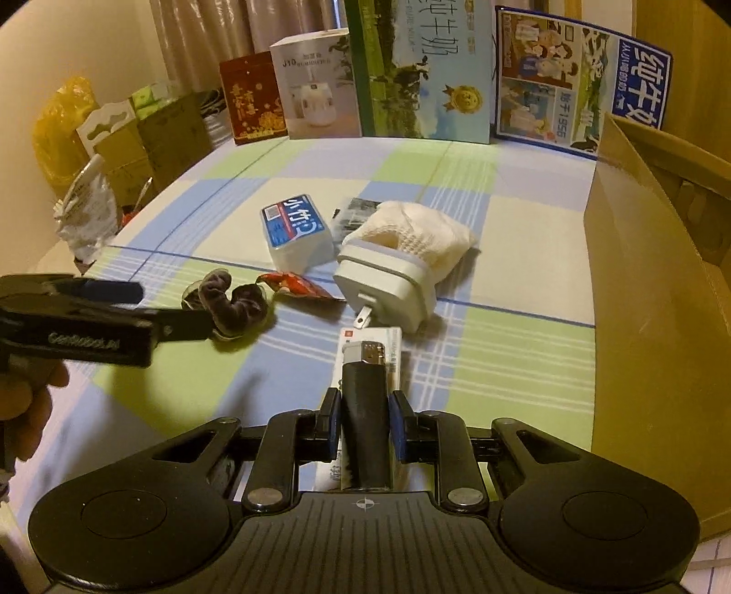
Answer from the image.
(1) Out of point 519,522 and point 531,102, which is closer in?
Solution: point 519,522
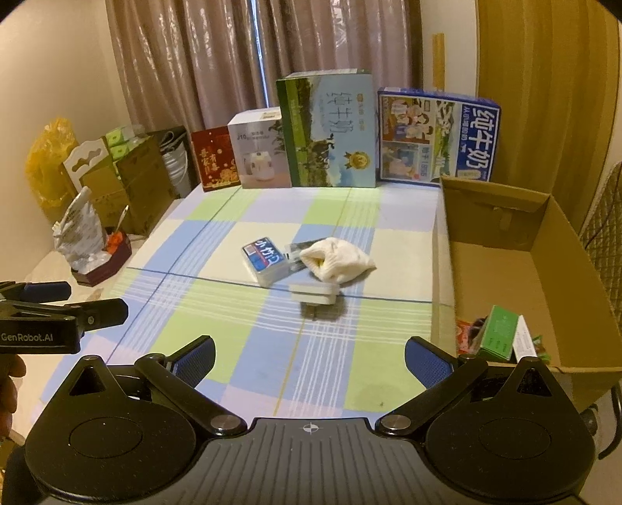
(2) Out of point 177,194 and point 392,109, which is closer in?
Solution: point 392,109
